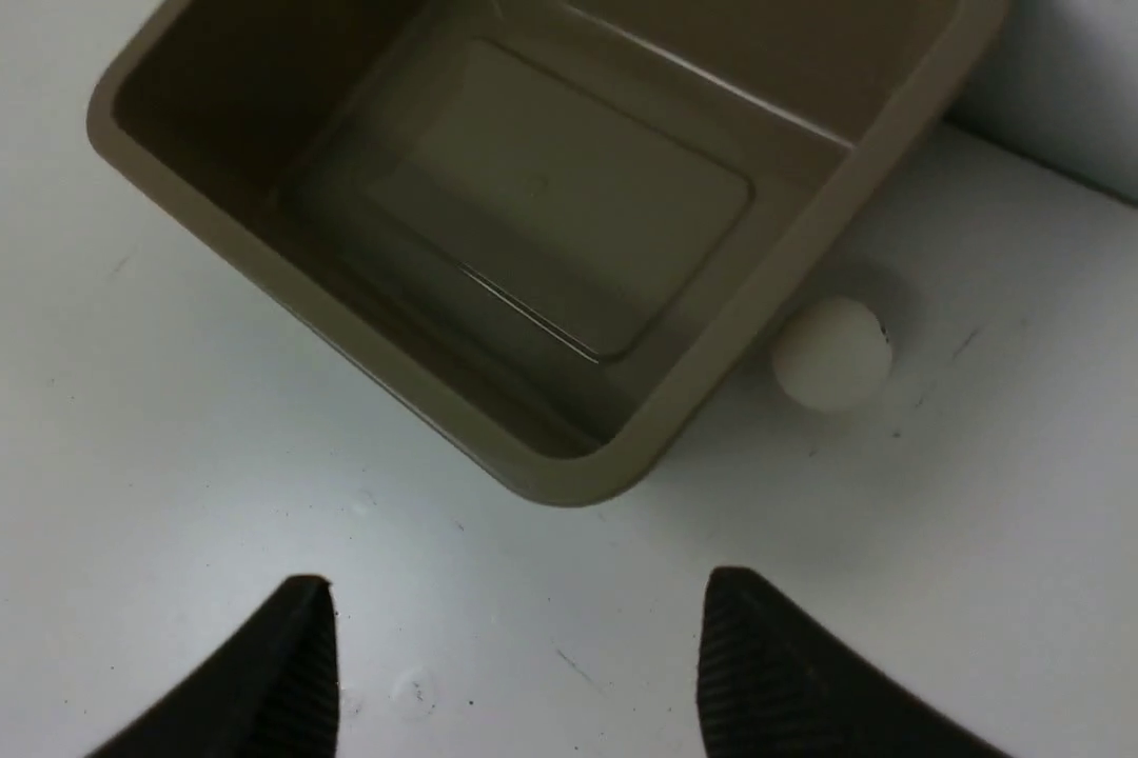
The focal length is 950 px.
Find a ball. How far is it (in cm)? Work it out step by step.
Position in the image: (832, 353)
Opposite edges: (786, 395), (878, 318)
Apparent size = √((878 - 786)² + (395 - 318)²) = 120 px
True size ≈ 4.1 cm
Distance = focal length · true size / apparent size = 950 · 4.1 / 120 = 32.5 cm
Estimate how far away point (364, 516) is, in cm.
41.2
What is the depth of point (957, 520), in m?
0.337
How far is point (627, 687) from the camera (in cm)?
35.3
